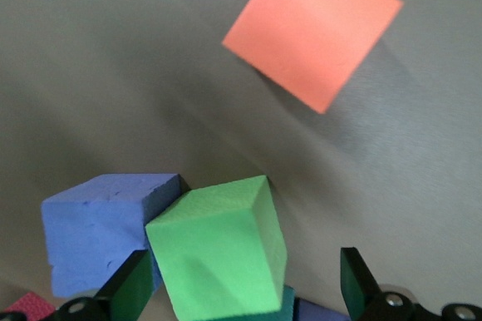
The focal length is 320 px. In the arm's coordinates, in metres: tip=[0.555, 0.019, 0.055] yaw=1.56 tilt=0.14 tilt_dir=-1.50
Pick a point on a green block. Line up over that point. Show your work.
Green block: at (217, 242)
Spot straight below the gripper: (246, 252)
Gap right in the picture ≈ -0.015 m
Gap up in the picture ≈ 0.005 m
Picture right, in the arm's axes = (cos(yaw), sin(yaw)) = (cos(1.56), sin(1.56)) = (0.011, 1.000)
Picture up, in the arm's axes = (-sin(yaw), cos(yaw)) = (-1.000, 0.011)
Move = gap right * picture right + gap up * picture up = -0.015 * (0.011, 1.000) + 0.005 * (-1.000, 0.011) = (-0.005, -0.015) m
Target = tip + move = (0.555, 0.019) + (-0.005, -0.015) = (0.550, 0.004) m
Distance to move = sqrt((-0.005)^2 + (-0.015)^2) = 0.016 m
Already lined up (within 0.02 m)? 0.016 < 0.02, so yes
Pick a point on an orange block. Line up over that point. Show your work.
Orange block: at (317, 15)
Spot straight below the gripper: (246, 252)
Gap right in the picture ≈ 0.036 m
Gap up in the picture ≈ 0.114 m
Picture right, in the arm's axes = (cos(yaw), sin(yaw)) = (cos(1.56), sin(1.56)) = (0.011, 1.000)
Picture up, in the arm's axes = (-sin(yaw), cos(yaw)) = (-1.000, 0.011)
Move = gap right * picture right + gap up * picture up = 0.036 * (0.011, 1.000) + 0.114 * (-1.000, 0.011) = (-0.114, 0.037) m
Target = tip + move = (0.555, 0.019) + (-0.114, 0.037) = (0.441, 0.056) m
Distance to move = sqrt((-0.114)^2 + 0.037^2) = 0.120 m
Already lined up (within 0.02 m)? 0.120 >= 0.02, so no
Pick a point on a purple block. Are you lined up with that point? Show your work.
Purple block: at (95, 221)
Spot straight below the gripper: (246, 252)
Gap right in the picture ≈ -0.085 m
Gap up in the picture ≈ 0.011 m
Picture right, in the arm's axes = (cos(yaw), sin(yaw)) = (cos(1.56), sin(1.56)) = (0.011, 1.000)
Picture up, in the arm's axes = (-sin(yaw), cos(yaw)) = (-1.000, 0.011)
Move = gap right * picture right + gap up * picture up = -0.085 * (0.011, 1.000) + 0.011 * (-1.000, 0.011) = (-0.012, -0.085) m
Target = tip + move = (0.555, 0.019) + (-0.012, -0.085) = (0.543, -0.066) m
Distance to move = sqrt((-0.012)^2 + (-0.085)^2) = 0.086 m
Lined up (within 0.02 m)? 0.086 >= 0.02, so no
